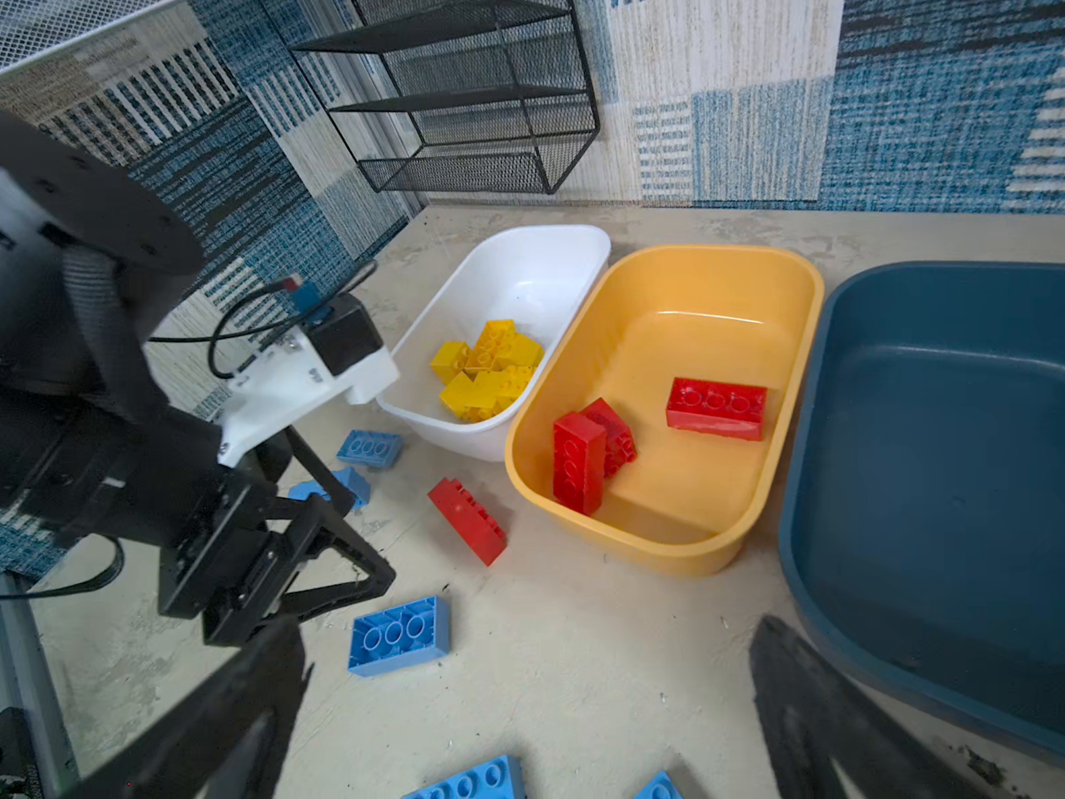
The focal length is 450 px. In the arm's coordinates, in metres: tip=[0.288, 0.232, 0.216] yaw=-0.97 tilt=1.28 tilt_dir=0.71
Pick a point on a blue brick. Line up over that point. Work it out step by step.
Blue brick: at (398, 637)
Where the gripper would land: (657, 792)
Gap right in the image: about -0.152 m
Gap up in the image: about 0.076 m
Image right, in the arm's axes = (cos(yaw), sin(yaw)) = (cos(-0.97), sin(-0.97)) = (0.565, -0.825)
Image up, in the arm's axes = (-sin(yaw), cos(yaw)) = (0.825, 0.565)
Move = gap right * image right + gap up * image up = -0.152 * (0.565, -0.825) + 0.076 * (0.825, 0.565) = (-0.023, 0.168) m
New position = tip + move = (0.288, 0.232) + (-0.023, 0.168) = (0.265, 0.400) m
Distance to move = sqrt((-0.023)^2 + 0.168^2) = 0.170 m
Lined up before the move (within 0.02 m)? 0.170 >= 0.02, so no
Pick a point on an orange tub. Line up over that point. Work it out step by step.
Orange tub: at (694, 312)
Where the gripper would land: (657, 792)
Gap right in the image: about 0.096 m
Gap up in the image: about 0.313 m
Image right, in the arm's axes = (cos(yaw), sin(yaw)) = (cos(-0.97), sin(-0.97)) = (0.565, -0.825)
Image up, in the arm's axes = (-sin(yaw), cos(yaw)) = (0.825, 0.565)
Move = gap right * image right + gap up * image up = 0.096 * (0.565, -0.825) + 0.313 * (0.825, 0.565) = (0.312, 0.098) m
New position = tip + move = (0.288, 0.232) + (0.312, 0.098) = (0.600, 0.330) m
Distance to move = sqrt(0.312^2 + 0.098^2) = 0.327 m
Lined up before the move (within 0.02 m)? 0.327 >= 0.02, so no
